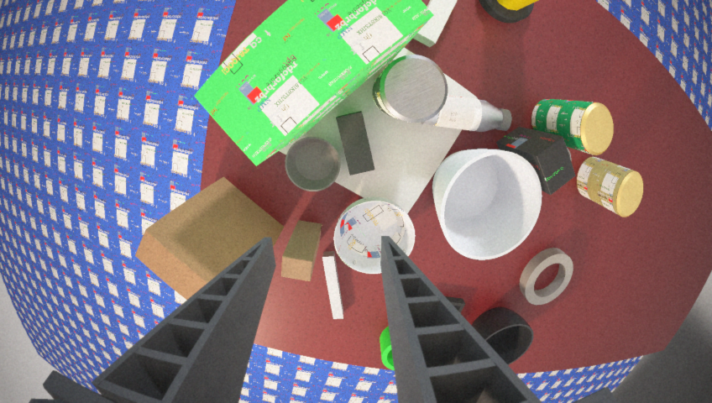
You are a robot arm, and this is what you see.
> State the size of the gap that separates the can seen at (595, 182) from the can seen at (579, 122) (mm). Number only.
80
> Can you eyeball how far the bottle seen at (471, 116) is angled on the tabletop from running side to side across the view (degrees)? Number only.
4
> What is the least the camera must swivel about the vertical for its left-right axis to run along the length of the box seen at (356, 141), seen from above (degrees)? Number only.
77
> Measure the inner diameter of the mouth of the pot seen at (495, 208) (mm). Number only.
128
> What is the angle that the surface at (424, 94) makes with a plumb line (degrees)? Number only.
90
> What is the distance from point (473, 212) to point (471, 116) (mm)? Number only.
151
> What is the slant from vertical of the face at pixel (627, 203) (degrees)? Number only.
90
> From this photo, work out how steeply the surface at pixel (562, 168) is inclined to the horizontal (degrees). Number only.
0
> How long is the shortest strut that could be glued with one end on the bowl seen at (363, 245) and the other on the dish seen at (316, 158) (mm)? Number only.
37
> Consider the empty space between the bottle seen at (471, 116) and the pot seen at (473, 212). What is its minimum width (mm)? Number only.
24
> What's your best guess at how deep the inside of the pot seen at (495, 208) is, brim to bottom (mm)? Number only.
92
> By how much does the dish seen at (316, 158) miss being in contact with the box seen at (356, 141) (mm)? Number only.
8
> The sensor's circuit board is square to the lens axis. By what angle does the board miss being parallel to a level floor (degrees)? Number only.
19
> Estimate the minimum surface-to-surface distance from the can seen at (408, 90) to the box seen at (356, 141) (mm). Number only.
21
